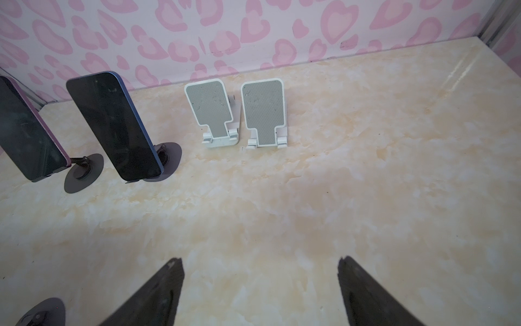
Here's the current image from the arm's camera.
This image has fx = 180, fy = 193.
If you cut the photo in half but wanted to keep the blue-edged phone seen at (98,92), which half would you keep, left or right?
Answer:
left
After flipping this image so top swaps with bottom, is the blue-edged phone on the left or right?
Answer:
left
